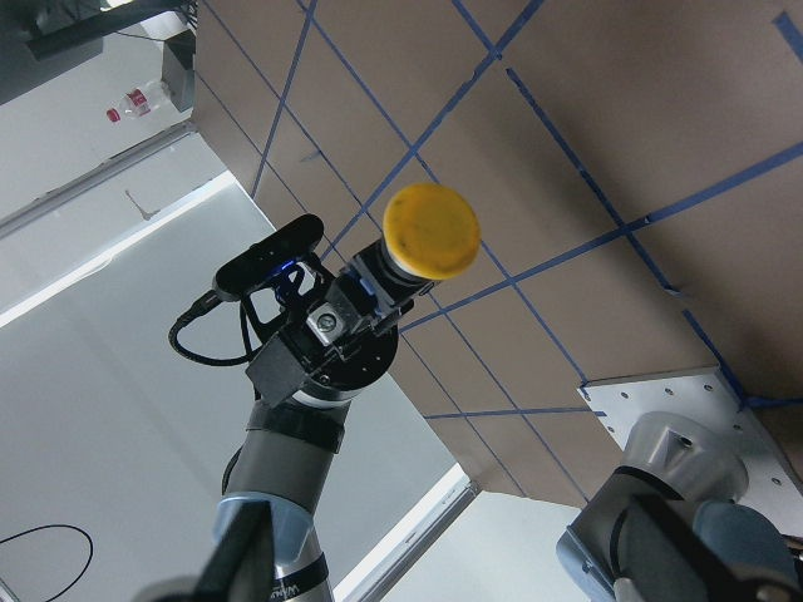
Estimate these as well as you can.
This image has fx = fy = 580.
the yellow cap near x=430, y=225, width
3.7 centimetres
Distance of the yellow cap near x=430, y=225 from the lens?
22.6 centimetres
